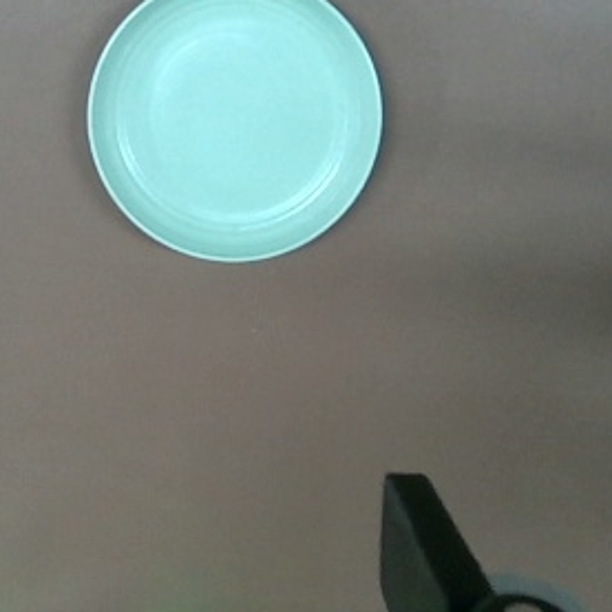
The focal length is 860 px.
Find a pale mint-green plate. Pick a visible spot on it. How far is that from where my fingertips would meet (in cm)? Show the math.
Where the fingertips would meet: at (132, 521), depth ~ 16.4 cm
Pale mint-green plate: at (235, 87), depth ~ 59.7 cm
Forward = object depth - fingertip depth = 59.7 - 16.4 = 43.3 cm
Right of the fingertips ~ 4.5 cm
Down from the fingertips ~ -13.9 cm
Total distance = sqrt(forward**2 + right**2 + down**2) = sqrt(43.3**2 + 4.5**2 + (-13.9)**2) = 45.7 cm
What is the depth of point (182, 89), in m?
0.599
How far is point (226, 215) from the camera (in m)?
0.614
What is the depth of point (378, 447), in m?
0.657
